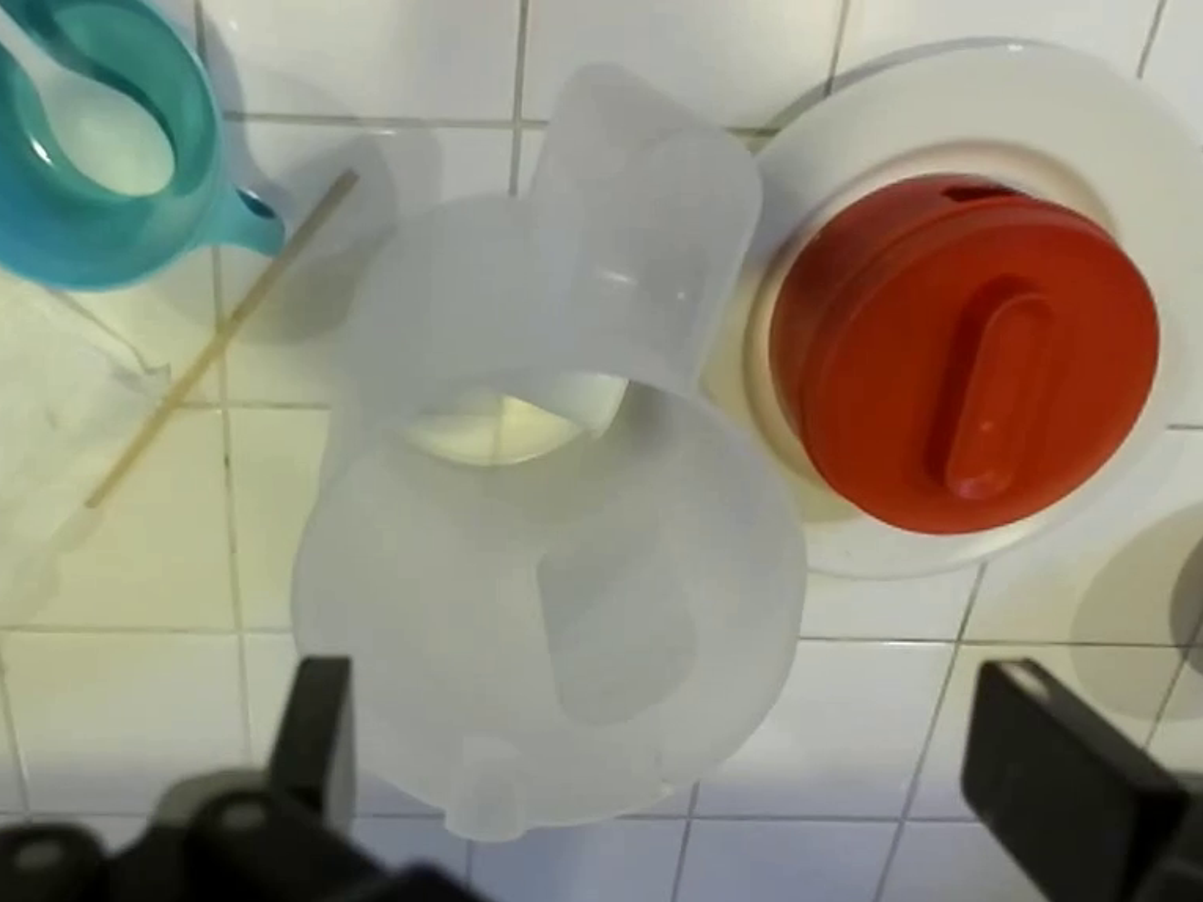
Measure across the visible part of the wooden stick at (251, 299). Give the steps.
Actual size: about 17.7 cm
Opposite edges: (89, 506), (352, 171)
Apparent size = sqrt((352 - 89)^2 + (506 - 171)^2) = 426 px
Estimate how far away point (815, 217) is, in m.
0.413
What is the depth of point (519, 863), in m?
0.606
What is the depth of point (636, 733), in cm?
31.5
